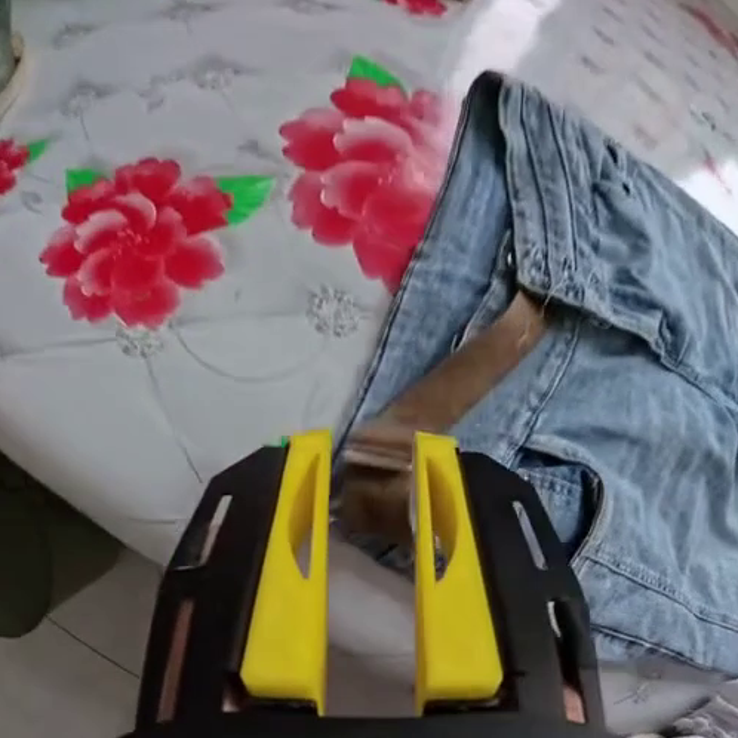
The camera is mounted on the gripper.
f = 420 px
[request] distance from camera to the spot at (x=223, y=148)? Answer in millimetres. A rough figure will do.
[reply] about 245 mm
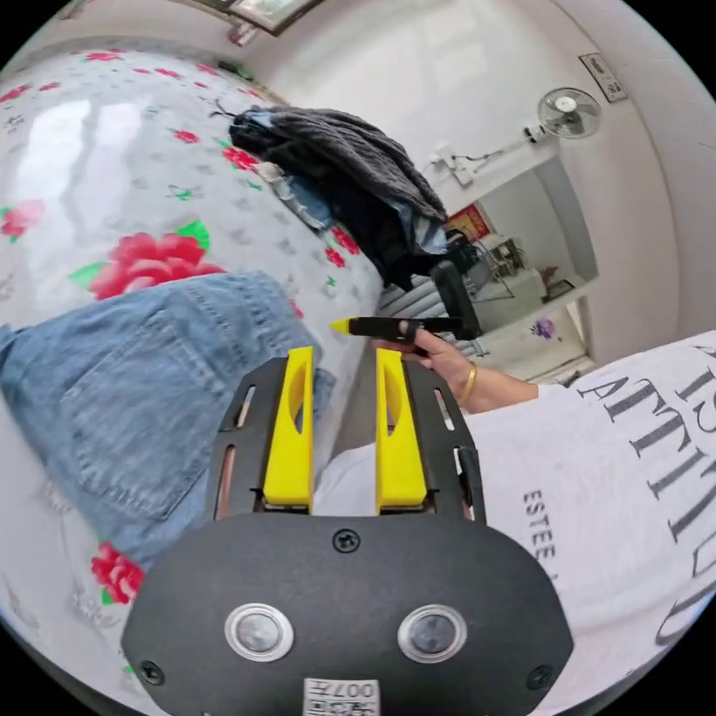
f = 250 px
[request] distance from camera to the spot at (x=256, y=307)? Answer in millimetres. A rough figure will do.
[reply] about 243 mm
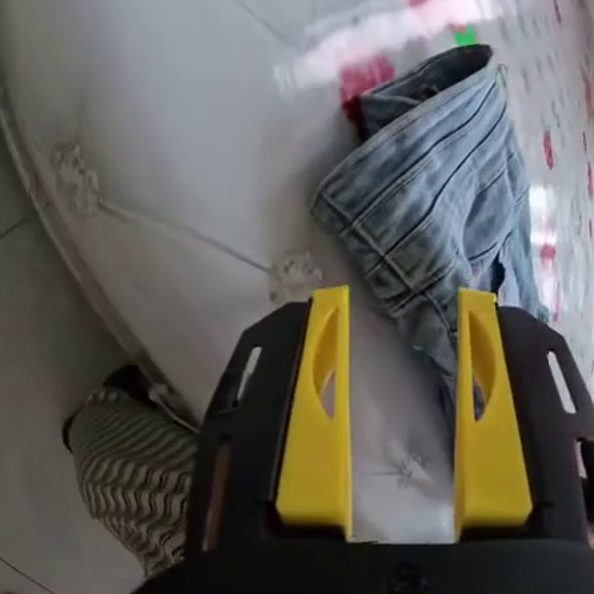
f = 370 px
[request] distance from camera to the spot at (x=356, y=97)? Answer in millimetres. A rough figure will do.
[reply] about 186 mm
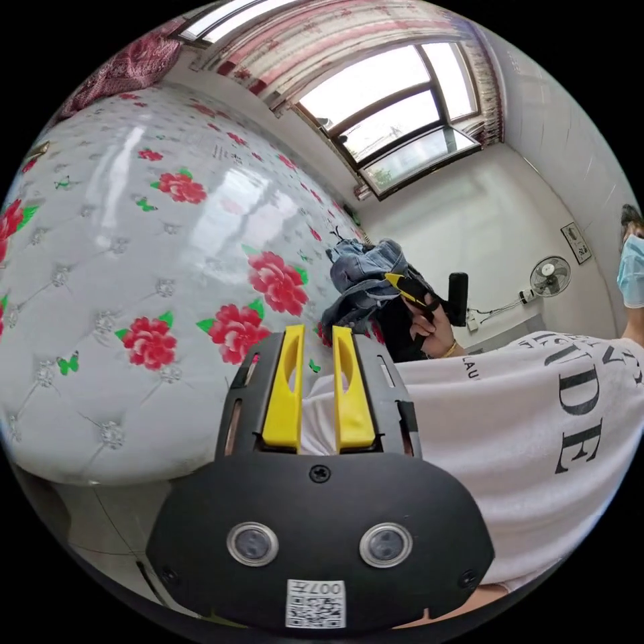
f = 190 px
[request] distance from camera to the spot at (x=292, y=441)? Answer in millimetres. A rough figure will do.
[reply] about 60 mm
